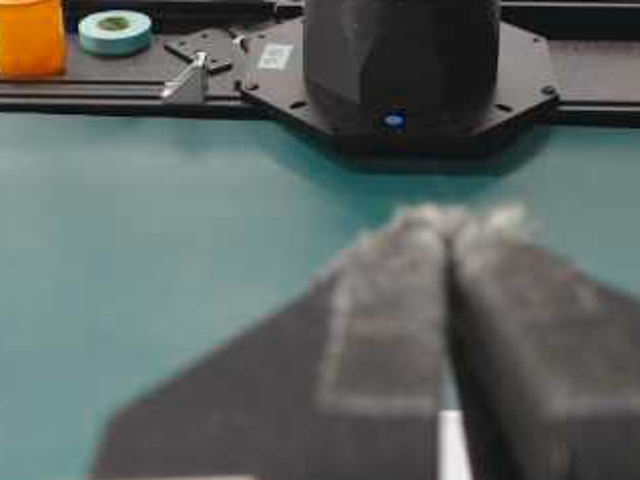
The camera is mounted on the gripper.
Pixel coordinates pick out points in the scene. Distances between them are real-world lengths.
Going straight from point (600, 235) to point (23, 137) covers 348 mm.
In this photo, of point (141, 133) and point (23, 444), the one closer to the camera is point (23, 444).
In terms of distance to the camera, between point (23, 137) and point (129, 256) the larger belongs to point (23, 137).
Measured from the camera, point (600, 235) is 701 mm away.
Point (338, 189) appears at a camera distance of 740 mm.
